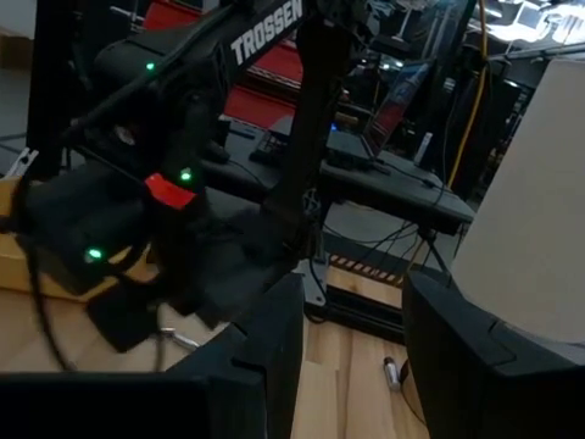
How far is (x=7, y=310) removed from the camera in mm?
424

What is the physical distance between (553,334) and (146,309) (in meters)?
0.38

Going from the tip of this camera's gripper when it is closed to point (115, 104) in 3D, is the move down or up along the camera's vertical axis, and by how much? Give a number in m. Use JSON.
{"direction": "up", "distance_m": 0.089}

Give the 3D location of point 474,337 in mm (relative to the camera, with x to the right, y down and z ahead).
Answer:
(31, 20, 67)

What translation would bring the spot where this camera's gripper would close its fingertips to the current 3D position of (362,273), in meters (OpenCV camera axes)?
(0.127, 0.089, 0.683)

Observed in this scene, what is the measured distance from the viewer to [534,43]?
4023 mm

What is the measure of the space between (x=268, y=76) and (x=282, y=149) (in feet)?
5.06

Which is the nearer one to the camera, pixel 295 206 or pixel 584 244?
pixel 584 244

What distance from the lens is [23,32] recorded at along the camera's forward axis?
12.563 feet

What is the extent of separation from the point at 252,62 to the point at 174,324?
323 millimetres

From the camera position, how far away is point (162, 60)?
245 mm

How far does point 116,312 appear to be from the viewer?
1.034 feet

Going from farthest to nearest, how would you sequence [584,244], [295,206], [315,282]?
[315,282]
[295,206]
[584,244]

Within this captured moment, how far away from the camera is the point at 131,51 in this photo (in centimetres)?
25.6

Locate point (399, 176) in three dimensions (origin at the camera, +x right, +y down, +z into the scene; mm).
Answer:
(273, -111, 1008)

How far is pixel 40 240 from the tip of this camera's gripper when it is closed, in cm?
20.8

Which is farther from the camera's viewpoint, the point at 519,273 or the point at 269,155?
the point at 269,155

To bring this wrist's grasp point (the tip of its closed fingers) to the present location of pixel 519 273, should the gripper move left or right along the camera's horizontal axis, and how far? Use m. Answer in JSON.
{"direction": "right", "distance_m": 0.211}

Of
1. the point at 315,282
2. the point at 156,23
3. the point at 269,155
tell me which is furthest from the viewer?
the point at 156,23

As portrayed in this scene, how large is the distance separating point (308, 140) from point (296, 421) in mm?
313

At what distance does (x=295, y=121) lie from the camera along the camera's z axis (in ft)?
1.57

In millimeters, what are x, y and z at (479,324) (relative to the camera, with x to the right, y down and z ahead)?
(35, 19, 72)

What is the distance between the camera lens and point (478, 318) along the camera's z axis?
0.243 feet

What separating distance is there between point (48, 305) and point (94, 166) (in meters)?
0.27

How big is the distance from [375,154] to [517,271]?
627 mm

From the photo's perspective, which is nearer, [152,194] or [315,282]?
[152,194]

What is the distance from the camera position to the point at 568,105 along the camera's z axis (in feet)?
1.12
